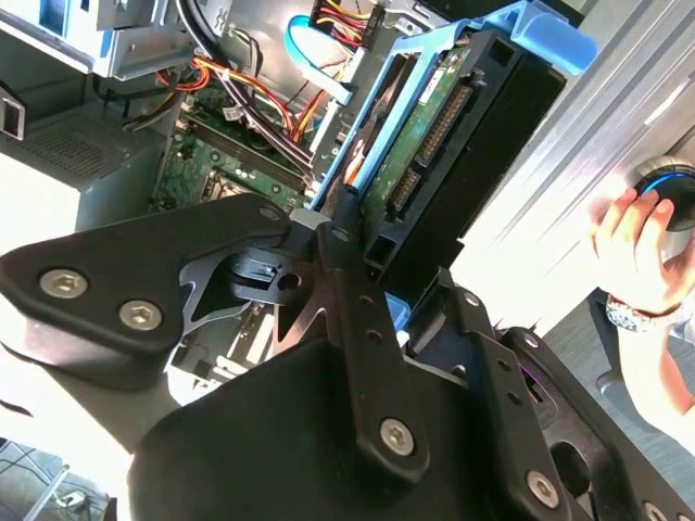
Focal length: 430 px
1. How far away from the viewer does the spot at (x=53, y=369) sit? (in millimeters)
66 millimeters
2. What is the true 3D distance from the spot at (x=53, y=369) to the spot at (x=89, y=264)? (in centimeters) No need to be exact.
2 centimeters
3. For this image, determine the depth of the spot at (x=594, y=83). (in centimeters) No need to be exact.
40 centimeters
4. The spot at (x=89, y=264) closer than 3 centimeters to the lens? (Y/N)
N
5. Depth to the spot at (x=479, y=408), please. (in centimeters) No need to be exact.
8 centimeters
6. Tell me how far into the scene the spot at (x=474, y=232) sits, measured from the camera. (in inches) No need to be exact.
20 inches
